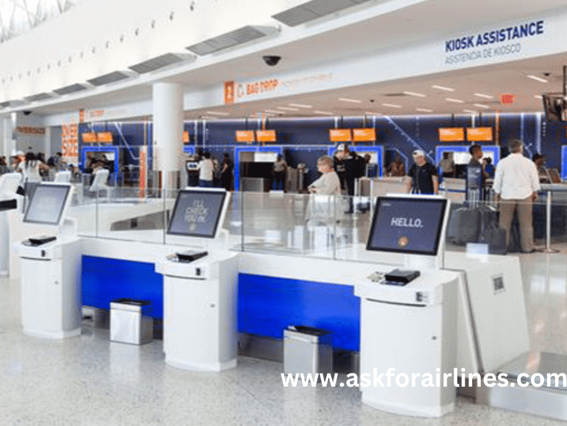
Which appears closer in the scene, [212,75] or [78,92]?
[212,75]

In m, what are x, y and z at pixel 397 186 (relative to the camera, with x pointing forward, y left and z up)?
(16.09, -2.29, 0.54)

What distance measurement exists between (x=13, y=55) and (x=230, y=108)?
1574 centimetres

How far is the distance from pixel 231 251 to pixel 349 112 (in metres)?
21.9

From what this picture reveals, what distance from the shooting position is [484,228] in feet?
18.1

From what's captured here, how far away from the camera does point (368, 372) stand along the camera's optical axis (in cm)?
494

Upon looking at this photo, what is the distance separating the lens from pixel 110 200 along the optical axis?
347 inches

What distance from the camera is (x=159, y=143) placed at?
19593mm

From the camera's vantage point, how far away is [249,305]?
6585 mm

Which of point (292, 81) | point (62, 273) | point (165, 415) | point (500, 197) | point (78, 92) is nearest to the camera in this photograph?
point (165, 415)

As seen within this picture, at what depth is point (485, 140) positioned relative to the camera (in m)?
27.0

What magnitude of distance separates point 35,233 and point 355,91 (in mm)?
9051

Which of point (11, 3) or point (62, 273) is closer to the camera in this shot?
point (62, 273)

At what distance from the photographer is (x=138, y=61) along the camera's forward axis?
21571 millimetres

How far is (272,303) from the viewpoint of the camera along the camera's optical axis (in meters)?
6.42

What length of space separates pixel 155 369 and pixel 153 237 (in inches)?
73.0

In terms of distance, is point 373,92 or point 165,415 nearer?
point 165,415

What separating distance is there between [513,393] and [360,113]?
23.9 m

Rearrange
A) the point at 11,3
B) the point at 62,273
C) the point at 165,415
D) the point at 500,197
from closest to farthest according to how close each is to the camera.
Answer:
the point at 165,415 → the point at 62,273 → the point at 500,197 → the point at 11,3

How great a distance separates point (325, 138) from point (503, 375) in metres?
27.1

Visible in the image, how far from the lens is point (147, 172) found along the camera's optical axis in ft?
69.4

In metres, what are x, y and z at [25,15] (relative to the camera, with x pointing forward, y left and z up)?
(36.77, 11.87, 9.07)

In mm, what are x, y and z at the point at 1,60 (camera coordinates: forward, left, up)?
(36471, 12848, 6922)
